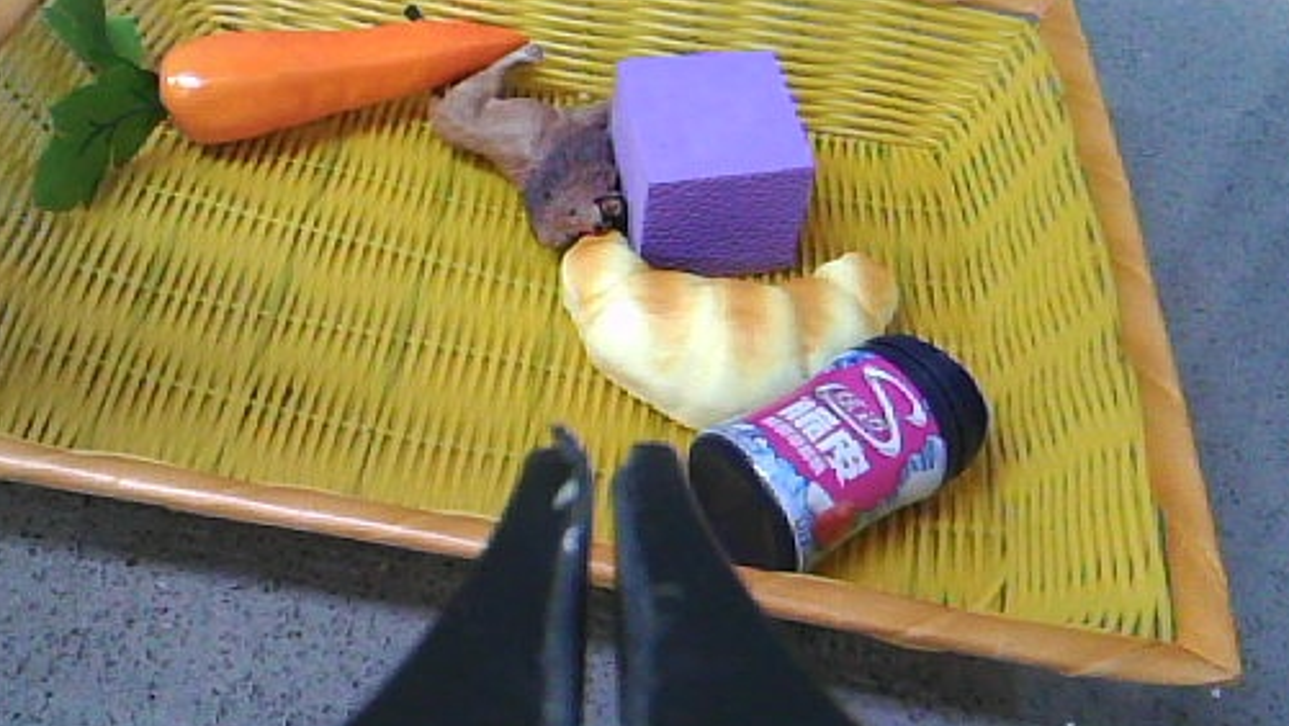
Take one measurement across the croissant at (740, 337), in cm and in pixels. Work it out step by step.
Real size ≈ 9.1 cm
Edges: (574, 323), (851, 347)
Size in the image = √((851 - 574)² + (347 - 323)²) = 278 px
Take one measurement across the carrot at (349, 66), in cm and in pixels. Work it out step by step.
Real size ≈ 14.1 cm
Edges: (163, 97), (526, 37)
Size in the image = √((526 - 163)² + (97 - 37)²) = 368 px
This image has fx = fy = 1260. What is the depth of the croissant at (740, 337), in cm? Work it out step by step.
Depth = focal length × real size / size in the image = 1260 × 9.1 / 278 = 41.2 cm
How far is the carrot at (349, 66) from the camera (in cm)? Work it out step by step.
Depth = focal length × real size / size in the image = 1260 × 14.1 / 368 = 48.3 cm
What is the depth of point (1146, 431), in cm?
35.3
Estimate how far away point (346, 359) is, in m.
0.426
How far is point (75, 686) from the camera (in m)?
0.349
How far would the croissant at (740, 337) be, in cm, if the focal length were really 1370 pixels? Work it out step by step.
Depth = focal length × real size / size in the image = 1370 × 9.1 / 278 = 44.8 cm
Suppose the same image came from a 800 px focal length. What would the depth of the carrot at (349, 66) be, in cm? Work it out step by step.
Depth = focal length × real size / size in the image = 800 × 14.1 / 368 = 30.7 cm
